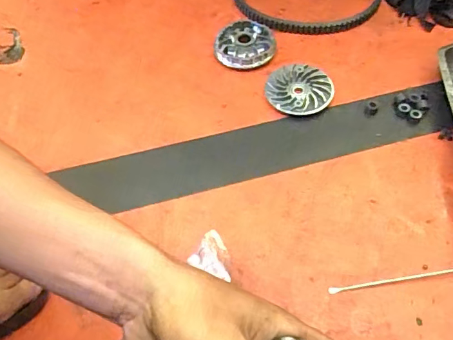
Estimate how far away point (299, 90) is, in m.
0.73
